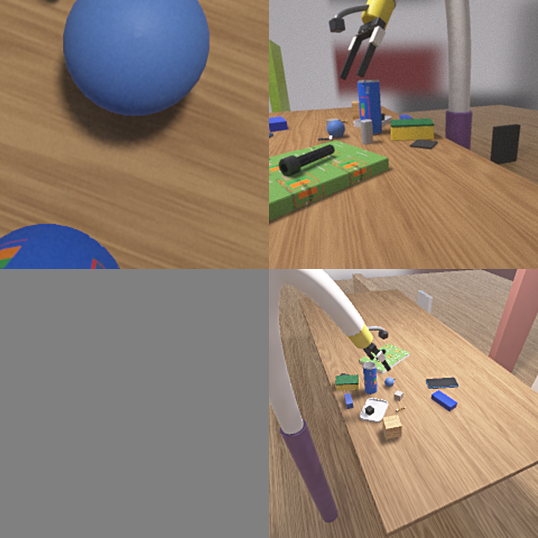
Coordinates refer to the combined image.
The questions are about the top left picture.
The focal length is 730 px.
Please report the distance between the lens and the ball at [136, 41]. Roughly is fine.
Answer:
8 in.
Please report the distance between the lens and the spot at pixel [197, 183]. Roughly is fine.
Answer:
9 in.
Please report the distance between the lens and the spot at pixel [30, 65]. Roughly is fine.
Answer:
9 in.
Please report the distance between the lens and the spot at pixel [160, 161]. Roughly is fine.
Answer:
9 in.
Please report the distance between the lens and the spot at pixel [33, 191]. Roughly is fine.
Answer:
9 in.
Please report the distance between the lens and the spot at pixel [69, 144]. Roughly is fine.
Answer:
9 in.
